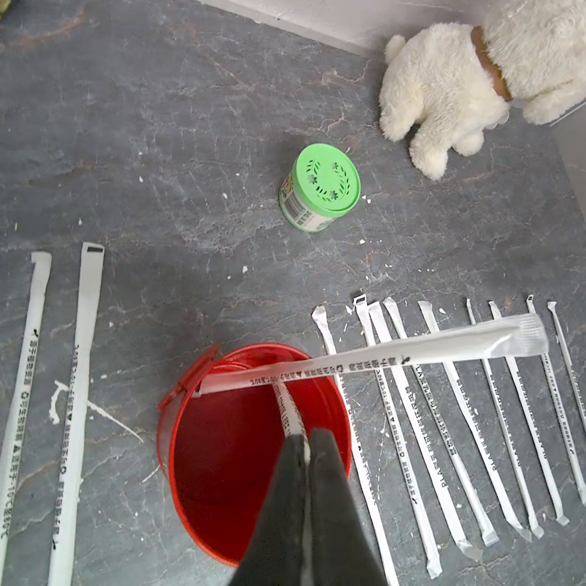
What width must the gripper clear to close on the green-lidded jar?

66 millimetres

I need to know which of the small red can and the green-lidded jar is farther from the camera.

the green-lidded jar

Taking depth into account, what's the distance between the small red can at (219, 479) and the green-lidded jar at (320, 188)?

229 millimetres

